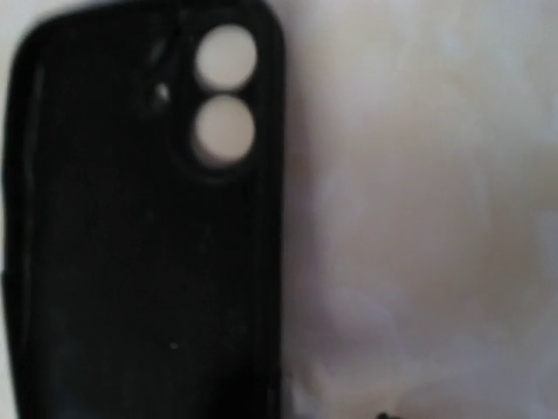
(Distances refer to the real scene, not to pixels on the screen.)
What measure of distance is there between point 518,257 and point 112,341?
0.10 metres

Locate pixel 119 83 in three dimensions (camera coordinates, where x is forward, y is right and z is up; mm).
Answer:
(112, -41, 33)

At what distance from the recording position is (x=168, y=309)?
4.14 inches

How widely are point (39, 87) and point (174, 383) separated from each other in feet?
0.29

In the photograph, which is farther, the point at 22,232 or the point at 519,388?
the point at 22,232

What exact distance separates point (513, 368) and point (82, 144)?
0.12 meters

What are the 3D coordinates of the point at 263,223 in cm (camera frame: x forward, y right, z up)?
(10.3, -0.3, -0.3)

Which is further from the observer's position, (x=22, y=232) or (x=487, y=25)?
(x=22, y=232)

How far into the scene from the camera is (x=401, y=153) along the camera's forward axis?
9.4 centimetres

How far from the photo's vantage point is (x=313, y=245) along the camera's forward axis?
100 millimetres

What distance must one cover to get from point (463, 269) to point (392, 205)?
2.1 cm

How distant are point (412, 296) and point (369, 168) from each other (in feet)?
0.10

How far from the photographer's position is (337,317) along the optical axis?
99 mm

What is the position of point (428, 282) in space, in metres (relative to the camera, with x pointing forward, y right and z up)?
(0.093, 0.033, -0.016)

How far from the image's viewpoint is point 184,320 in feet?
0.34

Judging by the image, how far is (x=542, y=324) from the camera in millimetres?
86

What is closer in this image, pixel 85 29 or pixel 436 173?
pixel 436 173

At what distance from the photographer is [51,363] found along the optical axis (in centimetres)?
11.3

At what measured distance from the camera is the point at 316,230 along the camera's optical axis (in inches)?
3.92

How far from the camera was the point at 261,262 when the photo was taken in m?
0.10

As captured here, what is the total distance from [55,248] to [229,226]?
50 mm
